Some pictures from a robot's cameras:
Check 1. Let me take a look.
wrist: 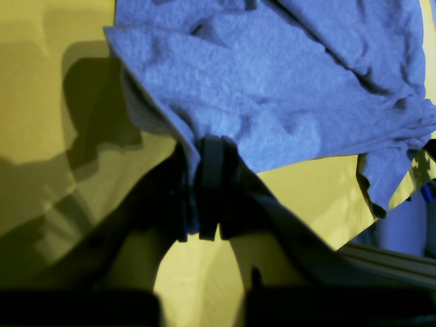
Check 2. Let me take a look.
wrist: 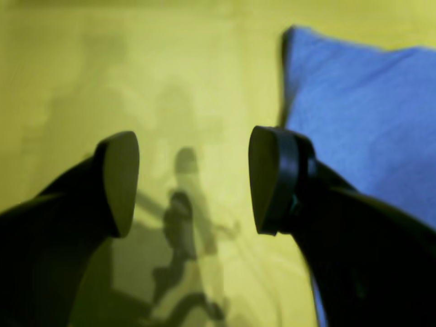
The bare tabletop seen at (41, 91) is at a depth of 232 millimetres.
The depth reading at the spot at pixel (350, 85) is 288 millimetres.
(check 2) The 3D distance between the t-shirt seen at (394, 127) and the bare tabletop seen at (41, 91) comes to 376 millimetres.
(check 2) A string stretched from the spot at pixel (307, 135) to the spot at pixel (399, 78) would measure 140 millimetres.
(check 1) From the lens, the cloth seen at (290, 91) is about 253 millimetres away.
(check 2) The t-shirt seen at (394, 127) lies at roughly 288 millimetres from the camera.
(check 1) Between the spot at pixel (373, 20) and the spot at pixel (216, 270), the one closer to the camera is the spot at pixel (216, 270).
